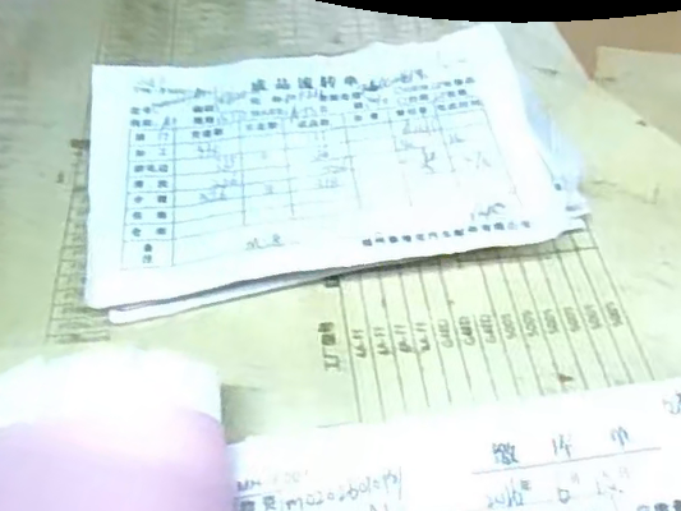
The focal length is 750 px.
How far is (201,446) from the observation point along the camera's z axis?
0.581ft

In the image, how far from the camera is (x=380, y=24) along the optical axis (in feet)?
1.03

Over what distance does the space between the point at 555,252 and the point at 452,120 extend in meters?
0.06

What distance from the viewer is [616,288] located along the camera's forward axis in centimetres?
22.9

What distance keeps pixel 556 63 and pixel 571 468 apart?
0.17 metres

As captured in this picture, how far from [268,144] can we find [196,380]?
3.98 inches

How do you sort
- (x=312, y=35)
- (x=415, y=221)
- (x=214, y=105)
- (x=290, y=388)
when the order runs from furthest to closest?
(x=312, y=35) → (x=214, y=105) → (x=415, y=221) → (x=290, y=388)

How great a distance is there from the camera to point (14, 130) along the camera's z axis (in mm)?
279

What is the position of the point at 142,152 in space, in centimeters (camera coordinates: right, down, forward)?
(-6.8, -3.5, 25.8)

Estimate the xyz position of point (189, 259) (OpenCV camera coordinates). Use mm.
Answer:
(-46, 1, 229)

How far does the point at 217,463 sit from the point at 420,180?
114 millimetres

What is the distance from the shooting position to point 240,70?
276mm

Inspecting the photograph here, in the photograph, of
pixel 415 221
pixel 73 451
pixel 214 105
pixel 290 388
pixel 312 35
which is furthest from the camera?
pixel 312 35

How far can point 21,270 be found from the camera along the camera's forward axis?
238mm

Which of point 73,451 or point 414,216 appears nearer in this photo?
point 73,451

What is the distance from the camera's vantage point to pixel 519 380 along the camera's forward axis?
21.1 centimetres

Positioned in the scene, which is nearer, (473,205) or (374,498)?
(374,498)

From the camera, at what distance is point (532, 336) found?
0.721 feet

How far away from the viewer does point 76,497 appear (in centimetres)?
16.0

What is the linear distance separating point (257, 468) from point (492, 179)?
0.390ft

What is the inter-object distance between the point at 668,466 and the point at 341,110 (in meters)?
0.15

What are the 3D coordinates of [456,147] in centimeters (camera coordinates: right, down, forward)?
(3.9, -3.7, 25.5)

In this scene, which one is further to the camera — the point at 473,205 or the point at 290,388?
the point at 473,205
